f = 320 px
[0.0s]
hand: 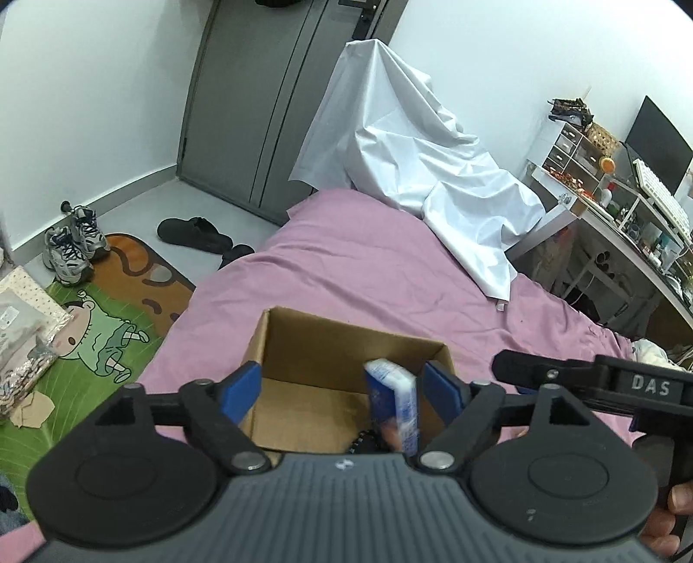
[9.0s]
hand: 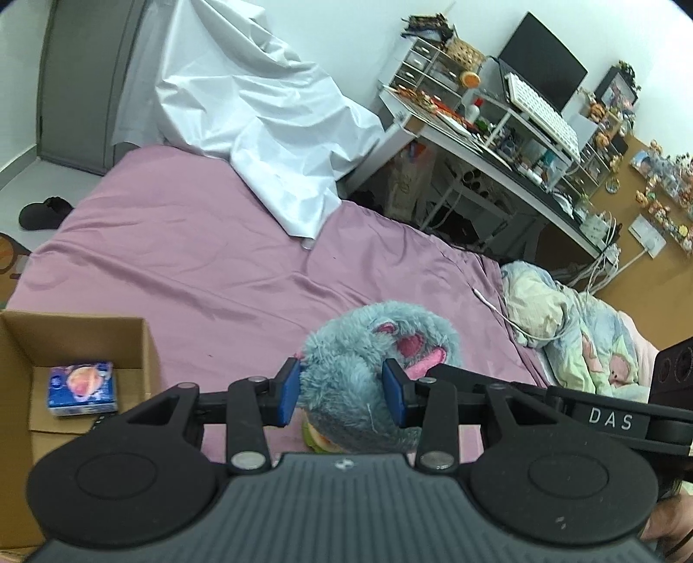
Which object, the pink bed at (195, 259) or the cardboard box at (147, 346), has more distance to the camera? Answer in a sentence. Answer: Of the pink bed at (195, 259) and the cardboard box at (147, 346), the more distant from the viewpoint is the pink bed.
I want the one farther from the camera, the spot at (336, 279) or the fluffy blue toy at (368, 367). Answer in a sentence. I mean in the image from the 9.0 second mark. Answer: Of the spot at (336, 279) and the fluffy blue toy at (368, 367), the one sitting further away is the spot at (336, 279).
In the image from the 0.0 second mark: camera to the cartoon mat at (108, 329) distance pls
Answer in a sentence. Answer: Measured from the camera, the cartoon mat at (108, 329) is 66.2 cm away.
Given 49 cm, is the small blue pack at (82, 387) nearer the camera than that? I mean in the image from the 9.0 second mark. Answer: yep
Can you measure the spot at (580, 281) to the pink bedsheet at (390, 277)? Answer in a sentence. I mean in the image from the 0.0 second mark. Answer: The distance from the spot at (580, 281) to the pink bedsheet at (390, 277) is 85.1 cm.
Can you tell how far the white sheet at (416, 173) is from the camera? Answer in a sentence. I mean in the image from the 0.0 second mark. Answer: The camera's distance to the white sheet at (416, 173) comes out to 69.2 cm.
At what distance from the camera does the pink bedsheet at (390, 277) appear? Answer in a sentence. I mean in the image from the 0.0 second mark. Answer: The distance from the camera to the pink bedsheet at (390, 277) is 45.1 cm.
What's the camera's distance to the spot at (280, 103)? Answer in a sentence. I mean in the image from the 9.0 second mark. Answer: The spot at (280, 103) sits 63.9 cm from the camera.
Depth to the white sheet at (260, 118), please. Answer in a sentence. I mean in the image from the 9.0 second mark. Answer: The white sheet at (260, 118) lies at roughly 59.6 cm from the camera.
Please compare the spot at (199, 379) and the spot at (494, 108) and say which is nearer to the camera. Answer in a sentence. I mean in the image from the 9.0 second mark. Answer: The spot at (199, 379) and the spot at (494, 108) differ in depth, and the closer of them is the spot at (199, 379).
